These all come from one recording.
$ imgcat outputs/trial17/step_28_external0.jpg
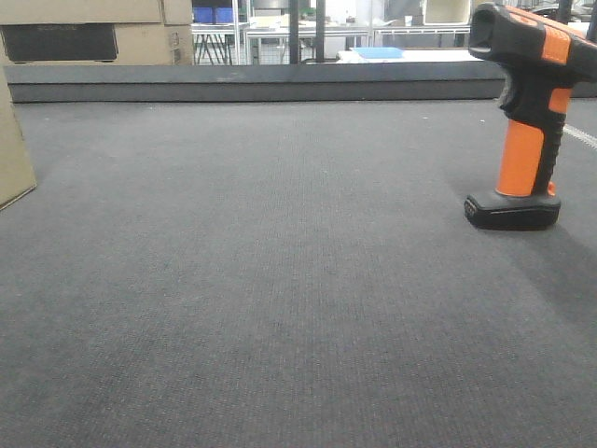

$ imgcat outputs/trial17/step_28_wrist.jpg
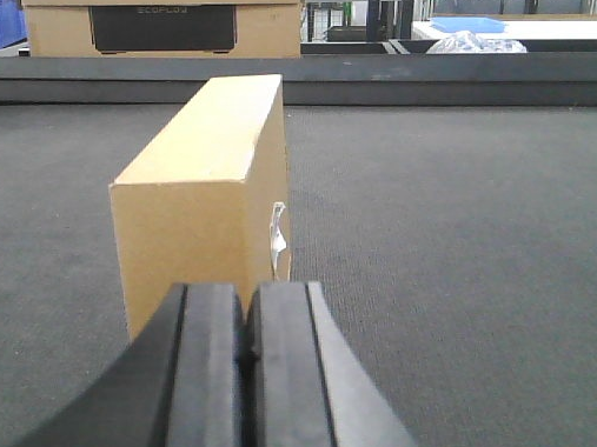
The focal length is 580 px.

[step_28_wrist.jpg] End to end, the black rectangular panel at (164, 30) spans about 24.0 centimeters.
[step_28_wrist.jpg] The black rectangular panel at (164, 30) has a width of 7.1 centimeters.
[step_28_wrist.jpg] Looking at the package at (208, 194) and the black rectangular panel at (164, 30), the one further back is the black rectangular panel.
